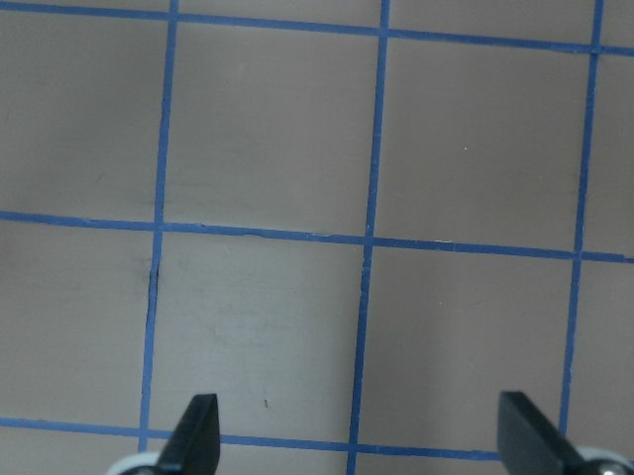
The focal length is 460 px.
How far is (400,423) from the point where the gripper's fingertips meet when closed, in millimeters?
410

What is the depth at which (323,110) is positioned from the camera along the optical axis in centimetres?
52.7

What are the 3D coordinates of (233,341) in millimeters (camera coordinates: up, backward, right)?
(-122, -529, -102)

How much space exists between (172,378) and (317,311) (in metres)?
0.18

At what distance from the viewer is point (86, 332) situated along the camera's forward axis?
0.53 metres

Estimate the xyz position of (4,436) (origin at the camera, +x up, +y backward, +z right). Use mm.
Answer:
(-233, -528, -368)

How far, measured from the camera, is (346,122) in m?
0.53

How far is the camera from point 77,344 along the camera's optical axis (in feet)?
1.73

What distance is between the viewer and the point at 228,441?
53.0 cm

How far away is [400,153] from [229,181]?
0.655 ft

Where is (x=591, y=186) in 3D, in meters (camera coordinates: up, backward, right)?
(0.058, -0.529, 0.313)

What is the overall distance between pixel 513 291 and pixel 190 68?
45.2 centimetres

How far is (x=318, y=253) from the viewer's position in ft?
1.73

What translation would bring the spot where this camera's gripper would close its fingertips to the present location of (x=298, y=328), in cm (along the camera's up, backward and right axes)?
(-4.7, -36.9, -3.8)

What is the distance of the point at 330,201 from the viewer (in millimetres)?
528

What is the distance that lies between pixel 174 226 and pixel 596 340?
0.51 metres

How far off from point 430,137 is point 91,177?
1.288ft

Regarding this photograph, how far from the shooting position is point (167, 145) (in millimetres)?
527

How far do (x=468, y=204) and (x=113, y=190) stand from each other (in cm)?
40.9

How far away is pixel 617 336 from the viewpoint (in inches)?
20.89

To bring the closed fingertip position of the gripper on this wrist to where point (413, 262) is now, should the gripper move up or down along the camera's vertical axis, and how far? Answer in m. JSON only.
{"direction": "up", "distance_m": 0.028}

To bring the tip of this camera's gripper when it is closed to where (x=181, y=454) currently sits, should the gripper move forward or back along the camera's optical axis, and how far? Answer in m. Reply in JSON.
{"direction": "back", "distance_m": 0.050}
